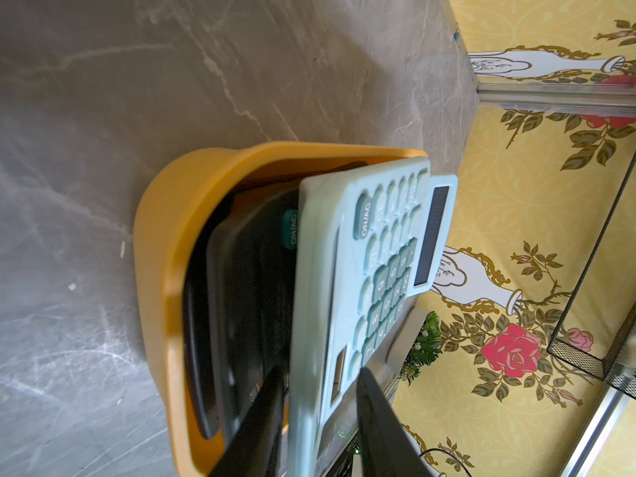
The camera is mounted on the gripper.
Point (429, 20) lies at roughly 30.0 cm from the camera.
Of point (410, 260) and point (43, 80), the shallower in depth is point (43, 80).
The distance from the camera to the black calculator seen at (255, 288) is 9.8 cm.
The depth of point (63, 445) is 13.3 cm.
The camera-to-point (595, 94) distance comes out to 51.8 cm.
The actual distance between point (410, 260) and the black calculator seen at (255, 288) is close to 12.0 cm.
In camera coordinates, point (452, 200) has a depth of 24.5 cm.
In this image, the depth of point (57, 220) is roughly 10.5 cm.
